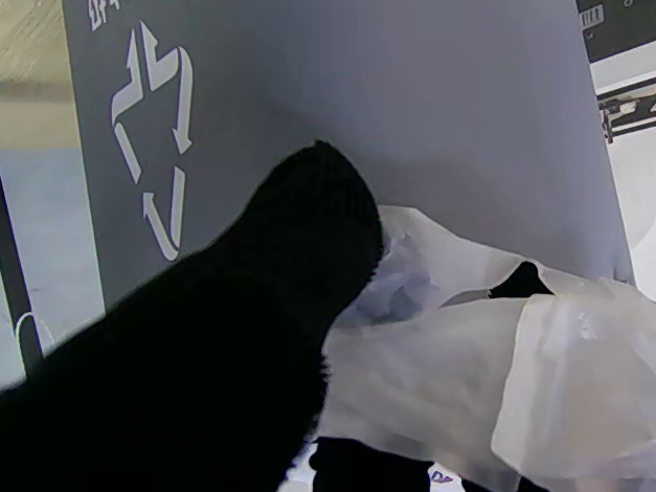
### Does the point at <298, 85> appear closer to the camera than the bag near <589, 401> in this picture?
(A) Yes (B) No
(B)

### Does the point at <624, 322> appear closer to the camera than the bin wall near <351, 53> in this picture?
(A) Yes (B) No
(A)

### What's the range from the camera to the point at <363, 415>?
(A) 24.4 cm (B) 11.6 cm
(B)

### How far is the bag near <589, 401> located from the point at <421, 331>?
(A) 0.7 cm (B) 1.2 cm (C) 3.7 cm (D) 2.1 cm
(C)

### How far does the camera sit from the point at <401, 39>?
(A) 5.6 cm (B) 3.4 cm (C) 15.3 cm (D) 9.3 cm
(C)

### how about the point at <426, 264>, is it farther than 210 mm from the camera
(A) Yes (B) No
(B)

